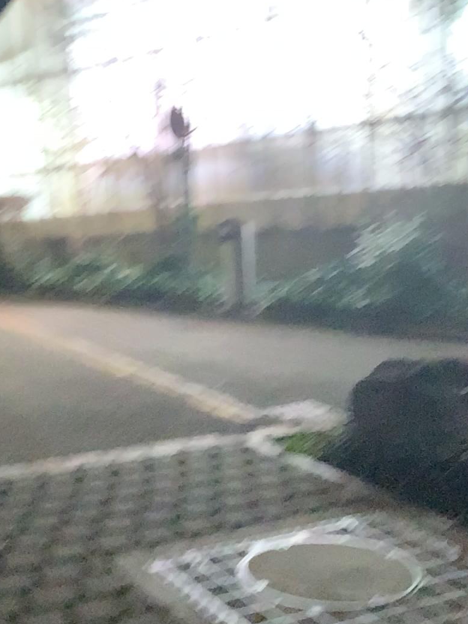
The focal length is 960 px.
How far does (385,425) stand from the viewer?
495 centimetres

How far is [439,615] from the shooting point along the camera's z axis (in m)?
3.29

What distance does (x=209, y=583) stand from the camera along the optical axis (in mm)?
3500

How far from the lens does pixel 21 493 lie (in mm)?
4523

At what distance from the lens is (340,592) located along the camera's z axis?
3.44 metres

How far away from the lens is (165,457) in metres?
4.86

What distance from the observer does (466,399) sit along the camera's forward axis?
15.9ft

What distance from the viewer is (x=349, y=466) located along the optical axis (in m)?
4.82
